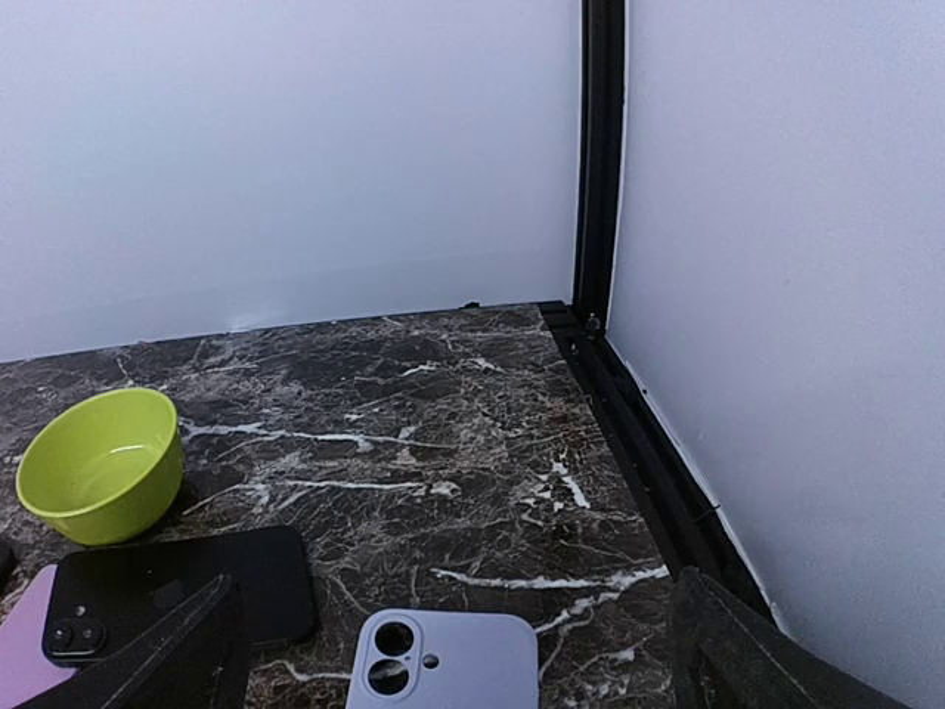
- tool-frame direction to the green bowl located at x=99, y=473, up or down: down
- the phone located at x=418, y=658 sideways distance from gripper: 17 millimeters left
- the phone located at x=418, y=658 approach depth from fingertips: 49 millimeters
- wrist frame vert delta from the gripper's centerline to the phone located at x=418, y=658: 103 millimeters down
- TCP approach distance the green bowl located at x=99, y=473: 146 millimeters
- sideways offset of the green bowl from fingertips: 236 millimeters left
